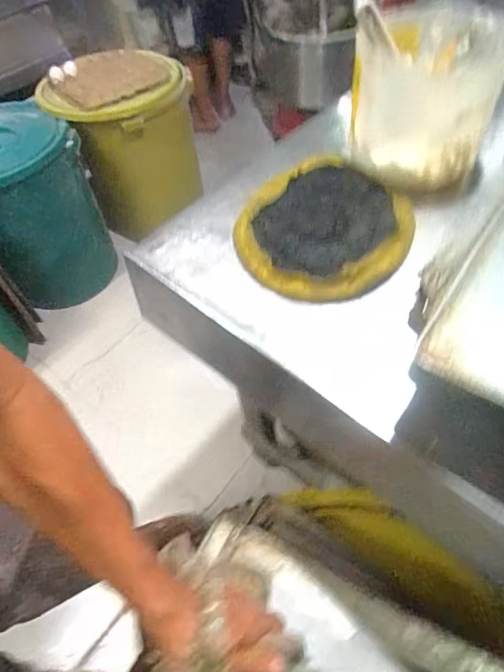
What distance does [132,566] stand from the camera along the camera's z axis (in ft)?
1.138

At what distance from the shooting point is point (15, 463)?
1.021 feet

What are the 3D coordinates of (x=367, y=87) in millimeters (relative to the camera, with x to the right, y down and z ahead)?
(129, -276, 469)

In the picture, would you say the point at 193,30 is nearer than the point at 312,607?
No

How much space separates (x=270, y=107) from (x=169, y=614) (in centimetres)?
257.7

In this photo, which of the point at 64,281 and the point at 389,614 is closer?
the point at 389,614

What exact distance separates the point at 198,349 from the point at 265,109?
7.701 feet

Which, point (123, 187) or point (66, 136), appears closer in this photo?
point (66, 136)

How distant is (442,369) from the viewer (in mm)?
304

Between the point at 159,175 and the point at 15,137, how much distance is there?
0.477m

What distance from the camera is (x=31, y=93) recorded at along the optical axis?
4.259 feet

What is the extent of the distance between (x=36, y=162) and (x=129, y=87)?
336 millimetres

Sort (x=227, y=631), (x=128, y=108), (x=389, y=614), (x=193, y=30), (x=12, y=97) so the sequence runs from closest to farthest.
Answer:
(x=227, y=631)
(x=389, y=614)
(x=128, y=108)
(x=12, y=97)
(x=193, y=30)

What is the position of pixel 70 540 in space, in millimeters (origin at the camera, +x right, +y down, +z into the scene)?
(-134, 151, 332)

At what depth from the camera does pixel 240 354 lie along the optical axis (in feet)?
1.463

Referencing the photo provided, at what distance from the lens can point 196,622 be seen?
1.169 ft

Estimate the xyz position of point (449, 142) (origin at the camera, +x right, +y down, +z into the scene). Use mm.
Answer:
(219, -214, 466)

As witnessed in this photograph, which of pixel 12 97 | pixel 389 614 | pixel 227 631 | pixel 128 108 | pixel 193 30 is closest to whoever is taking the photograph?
pixel 227 631

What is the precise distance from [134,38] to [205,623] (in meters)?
1.979

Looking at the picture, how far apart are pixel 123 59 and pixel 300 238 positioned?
1.195m

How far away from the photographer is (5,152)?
1.205 m

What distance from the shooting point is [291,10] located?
5.469 feet

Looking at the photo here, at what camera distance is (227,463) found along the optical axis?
1.187 m
